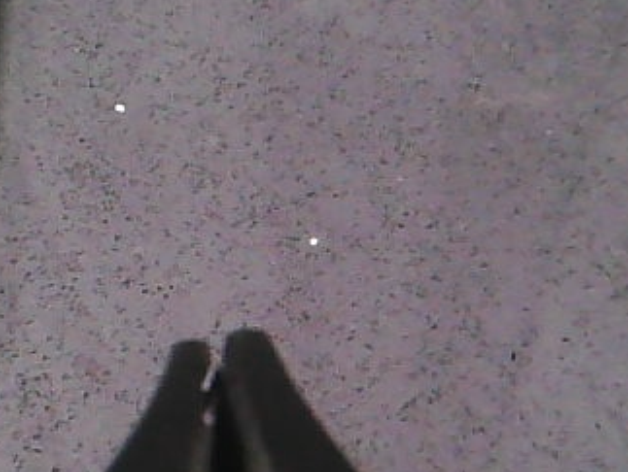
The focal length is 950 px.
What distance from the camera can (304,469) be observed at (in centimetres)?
8.5

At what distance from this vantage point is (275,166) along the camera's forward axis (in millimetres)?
397

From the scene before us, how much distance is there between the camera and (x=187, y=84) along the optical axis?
0.427m

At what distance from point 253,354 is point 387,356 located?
0.236 meters

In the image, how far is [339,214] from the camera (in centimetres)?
38.1

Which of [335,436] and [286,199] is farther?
[286,199]

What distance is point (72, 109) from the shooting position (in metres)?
0.415

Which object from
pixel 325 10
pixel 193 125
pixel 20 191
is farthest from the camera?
pixel 325 10

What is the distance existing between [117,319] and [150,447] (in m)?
0.264

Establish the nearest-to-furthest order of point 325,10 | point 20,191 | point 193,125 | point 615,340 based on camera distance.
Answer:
point 615,340 → point 20,191 → point 193,125 → point 325,10

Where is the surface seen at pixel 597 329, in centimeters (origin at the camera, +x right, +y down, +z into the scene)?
(9.8, 3.2, 35.2)

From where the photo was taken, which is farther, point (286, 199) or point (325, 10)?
point (325, 10)

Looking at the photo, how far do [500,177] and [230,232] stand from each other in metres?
0.112

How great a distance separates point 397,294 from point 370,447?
0.062 meters

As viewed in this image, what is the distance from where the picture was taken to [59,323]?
13.55 inches

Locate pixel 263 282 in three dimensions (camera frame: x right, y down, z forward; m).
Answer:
(-0.019, 0.017, 0.359)

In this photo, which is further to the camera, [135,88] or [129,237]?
[135,88]

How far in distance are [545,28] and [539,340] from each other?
0.574 feet

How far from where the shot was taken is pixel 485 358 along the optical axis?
0.342 m

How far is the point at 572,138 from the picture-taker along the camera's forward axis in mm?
411

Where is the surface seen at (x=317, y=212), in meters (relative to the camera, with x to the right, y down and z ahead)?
(0.001, -0.009, 0.380)

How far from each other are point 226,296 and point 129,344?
0.040m

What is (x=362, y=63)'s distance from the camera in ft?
1.439
